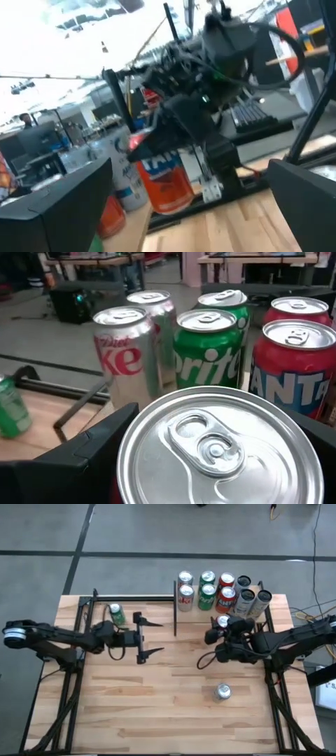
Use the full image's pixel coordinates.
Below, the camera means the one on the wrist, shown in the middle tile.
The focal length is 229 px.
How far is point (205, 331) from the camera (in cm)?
18.8
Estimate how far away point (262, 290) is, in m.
2.465
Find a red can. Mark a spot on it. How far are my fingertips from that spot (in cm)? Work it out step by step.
Where the fingertips would meet: at (210, 414), depth ≈ 10.9 cm
Red can: at (292, 367), depth ≈ 16.2 cm
Forward = object depth - fingertip depth = 16.2 - 10.9 = 5.3 cm
Right of the fingertips ≈ 6.4 cm
Down from the fingertips ≈ -2.5 cm
Distance = sqrt(forward^2 + right^2 + down^2) = sqrt(5.3^2 + 6.4^2 + (-2.5)^2) = 8.7 cm
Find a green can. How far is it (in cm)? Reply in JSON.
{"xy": [208, 357], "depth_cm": 19.4}
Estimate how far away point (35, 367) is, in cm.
230.8
